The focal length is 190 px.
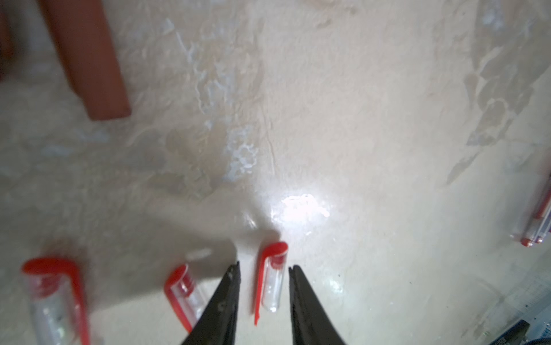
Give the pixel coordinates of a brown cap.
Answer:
(86,59)

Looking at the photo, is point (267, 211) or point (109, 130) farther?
point (267, 211)

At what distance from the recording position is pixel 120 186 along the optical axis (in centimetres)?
6.7

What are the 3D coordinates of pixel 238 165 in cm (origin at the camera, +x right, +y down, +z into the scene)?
(-1.2, -0.1, 7.9)

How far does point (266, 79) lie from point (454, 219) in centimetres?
18.4

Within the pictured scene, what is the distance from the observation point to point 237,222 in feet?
0.283

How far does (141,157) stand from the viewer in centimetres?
6.7

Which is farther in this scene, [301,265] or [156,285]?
[301,265]

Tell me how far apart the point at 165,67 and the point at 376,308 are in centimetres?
20.3

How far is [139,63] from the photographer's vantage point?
59mm

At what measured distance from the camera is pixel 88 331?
0.077m

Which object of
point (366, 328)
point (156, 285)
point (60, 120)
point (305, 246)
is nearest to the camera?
point (60, 120)

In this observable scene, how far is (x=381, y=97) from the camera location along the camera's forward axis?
9.5cm

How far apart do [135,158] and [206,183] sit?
2.5 centimetres

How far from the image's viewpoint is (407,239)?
0.460 ft

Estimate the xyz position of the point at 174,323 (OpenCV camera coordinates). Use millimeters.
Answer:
(-43, 68, 90)

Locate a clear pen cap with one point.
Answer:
(273, 284)

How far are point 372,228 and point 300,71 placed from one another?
10.0cm

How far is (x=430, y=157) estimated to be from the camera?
4.78 inches
